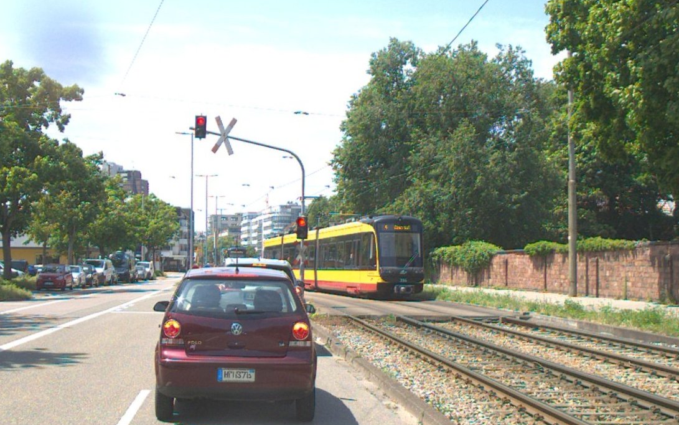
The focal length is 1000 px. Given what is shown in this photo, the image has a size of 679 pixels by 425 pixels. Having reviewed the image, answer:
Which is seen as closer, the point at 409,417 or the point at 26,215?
the point at 409,417

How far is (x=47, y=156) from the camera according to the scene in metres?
55.5

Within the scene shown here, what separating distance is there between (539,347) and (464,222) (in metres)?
54.9

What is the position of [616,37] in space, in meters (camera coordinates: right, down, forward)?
(7.34, -4.41, 27.85)

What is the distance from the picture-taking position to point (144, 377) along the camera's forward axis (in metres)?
13.3

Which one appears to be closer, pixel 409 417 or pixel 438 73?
pixel 409 417

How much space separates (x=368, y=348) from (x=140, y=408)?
9304mm

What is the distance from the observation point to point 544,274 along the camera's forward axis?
48.4 meters

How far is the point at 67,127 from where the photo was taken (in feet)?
184

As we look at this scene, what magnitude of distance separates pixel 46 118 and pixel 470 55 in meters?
35.2

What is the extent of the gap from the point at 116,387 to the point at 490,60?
69.1m

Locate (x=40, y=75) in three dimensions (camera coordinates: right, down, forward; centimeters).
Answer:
(-1637, -720, 5437)

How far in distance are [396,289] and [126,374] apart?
97.0ft

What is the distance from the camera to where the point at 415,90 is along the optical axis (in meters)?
75.8

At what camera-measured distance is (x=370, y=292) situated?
44.1m

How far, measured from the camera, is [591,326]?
987 inches

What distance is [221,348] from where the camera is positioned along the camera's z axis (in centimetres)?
947

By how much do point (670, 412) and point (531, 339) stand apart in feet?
34.3

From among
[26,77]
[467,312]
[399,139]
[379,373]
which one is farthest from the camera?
[399,139]

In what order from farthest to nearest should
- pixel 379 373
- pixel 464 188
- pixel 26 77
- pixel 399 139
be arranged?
pixel 399 139
pixel 464 188
pixel 26 77
pixel 379 373

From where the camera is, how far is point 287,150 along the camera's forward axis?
35.4 metres

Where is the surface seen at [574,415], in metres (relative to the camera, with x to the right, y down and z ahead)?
(2.58, 2.13, 11.24)

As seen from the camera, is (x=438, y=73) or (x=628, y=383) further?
(x=438, y=73)
